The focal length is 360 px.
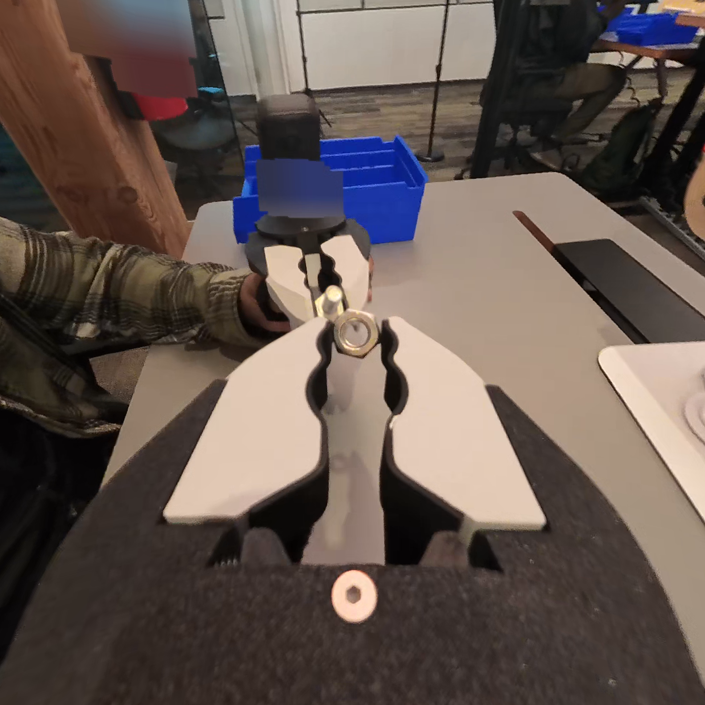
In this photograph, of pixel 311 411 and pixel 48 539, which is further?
pixel 48 539

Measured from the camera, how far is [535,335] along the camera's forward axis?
17.18 inches

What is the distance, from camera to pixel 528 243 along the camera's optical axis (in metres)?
0.576

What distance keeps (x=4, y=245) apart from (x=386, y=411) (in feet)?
1.384

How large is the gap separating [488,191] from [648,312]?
1.280ft

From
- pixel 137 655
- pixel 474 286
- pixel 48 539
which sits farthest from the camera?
pixel 474 286

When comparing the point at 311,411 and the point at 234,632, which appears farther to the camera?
the point at 311,411

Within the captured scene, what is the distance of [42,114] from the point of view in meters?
0.605

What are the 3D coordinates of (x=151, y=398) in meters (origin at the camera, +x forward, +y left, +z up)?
(0.397, 0.218, -0.050)

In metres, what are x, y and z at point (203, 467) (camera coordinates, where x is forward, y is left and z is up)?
(0.072, 0.029, -0.023)

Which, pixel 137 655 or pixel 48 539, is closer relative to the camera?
pixel 137 655

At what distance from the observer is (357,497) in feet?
1.031

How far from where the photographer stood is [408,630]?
0.046m

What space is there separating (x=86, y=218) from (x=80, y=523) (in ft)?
2.895

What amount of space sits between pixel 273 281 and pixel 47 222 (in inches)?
112.29

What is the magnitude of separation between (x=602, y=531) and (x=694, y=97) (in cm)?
284.0

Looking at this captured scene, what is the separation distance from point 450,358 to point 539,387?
331mm

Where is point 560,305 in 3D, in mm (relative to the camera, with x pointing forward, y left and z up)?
(470, -277, 62)

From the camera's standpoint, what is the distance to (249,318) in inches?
14.45

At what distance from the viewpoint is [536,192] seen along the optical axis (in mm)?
703

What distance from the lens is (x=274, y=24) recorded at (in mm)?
3718

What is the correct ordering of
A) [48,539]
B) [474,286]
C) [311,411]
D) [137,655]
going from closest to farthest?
[137,655], [311,411], [48,539], [474,286]

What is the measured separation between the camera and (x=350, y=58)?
13.639 feet
